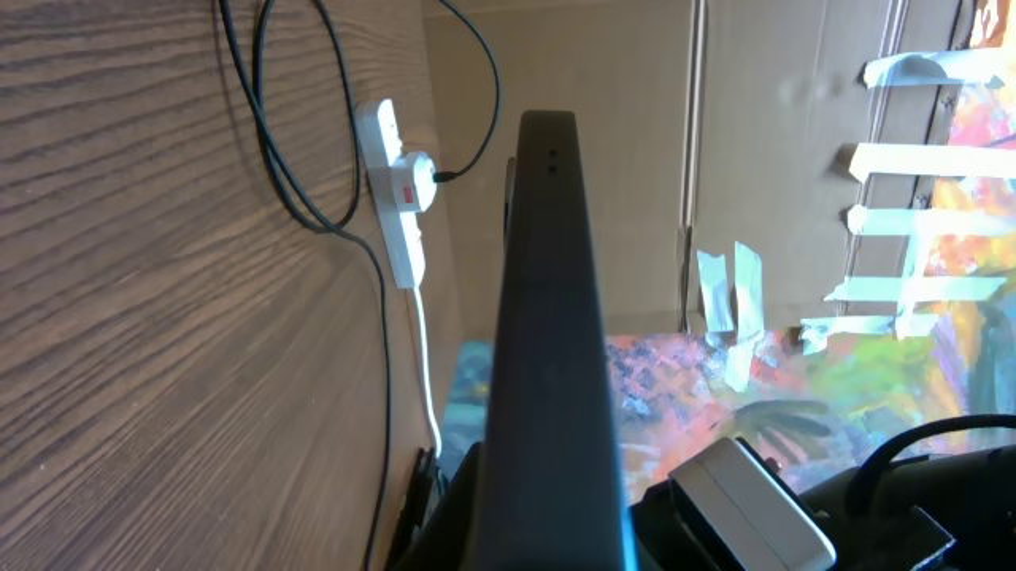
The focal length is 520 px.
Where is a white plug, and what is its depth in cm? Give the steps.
Location: (400, 173)
Edge pixels: (375, 198), (434, 183)
Size in the image = sqrt((434 - 375)^2 + (198 - 183)^2) = 61 px
Real size ≈ 6.1 cm
Distance = focal length * real size / size in the image = 520 * 6.1 / 61 = 52.0 cm
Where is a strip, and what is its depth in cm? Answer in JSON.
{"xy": [865, 157], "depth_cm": 91.8}
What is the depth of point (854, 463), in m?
1.224
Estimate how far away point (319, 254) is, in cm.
39.3
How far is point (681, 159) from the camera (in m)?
0.917
